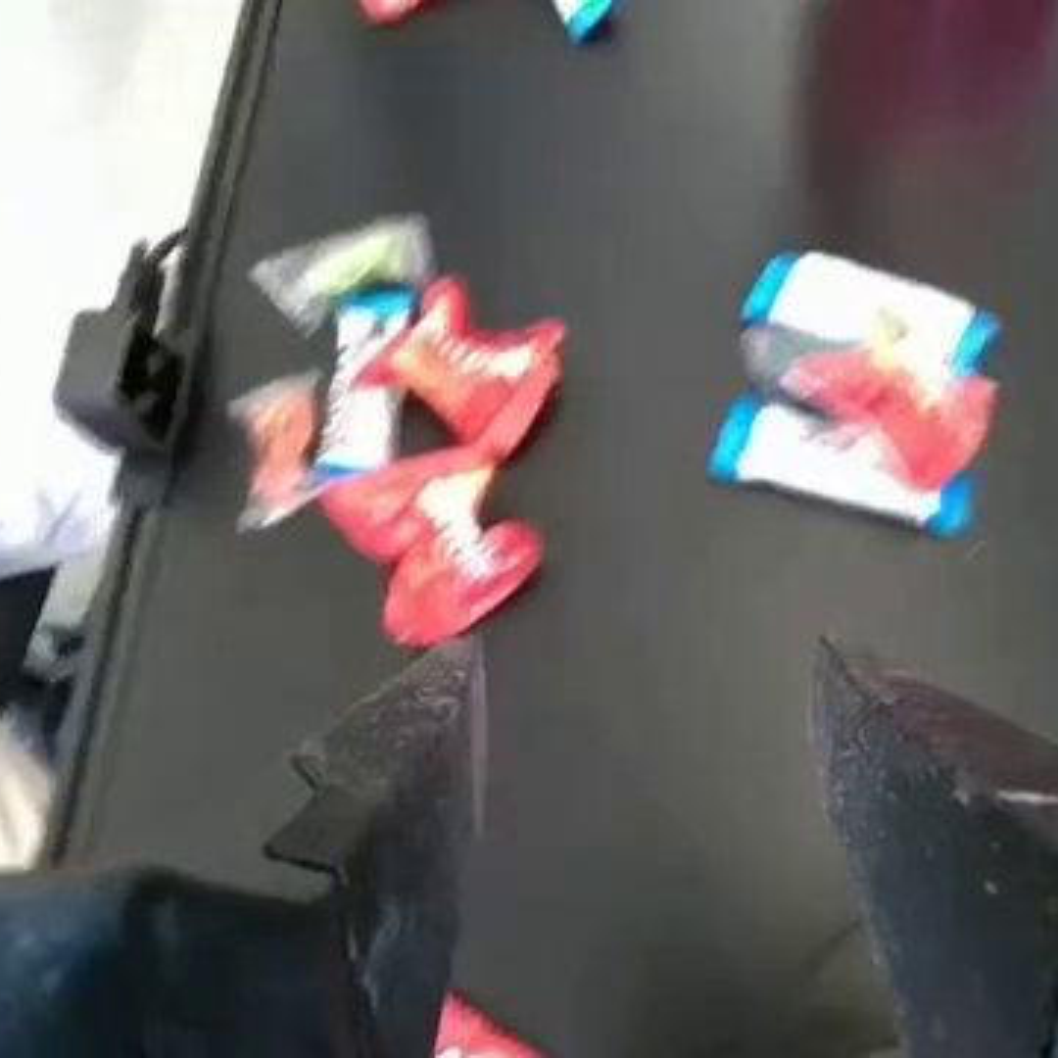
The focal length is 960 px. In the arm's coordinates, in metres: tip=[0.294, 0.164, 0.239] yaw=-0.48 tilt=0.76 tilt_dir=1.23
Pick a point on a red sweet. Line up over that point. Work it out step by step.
Red sweet: pixel (483, 377)
Spot straight below the gripper: (684, 843)
Error right in the image ~ -0.070 m
Error up in the image ~ 0.176 m
Image right, in the arm's axes = (cos(yaw), sin(yaw)) = (cos(-0.48), sin(-0.48)) = (0.887, -0.462)
Image up, in the arm's axes = (-sin(yaw), cos(yaw)) = (0.462, 0.887)
Move = error right * image right + error up * image up = -0.070 * (0.887, -0.462) + 0.176 * (0.462, 0.887) = (0.019, 0.188) m
New position = tip + move = (0.294, 0.164) + (0.019, 0.188) = (0.313, 0.352) m
Distance to move = sqrt(0.019**2 + 0.188**2) = 0.189 m
Already lined up (within 0.02 m)? 0.189 >= 0.02, so no
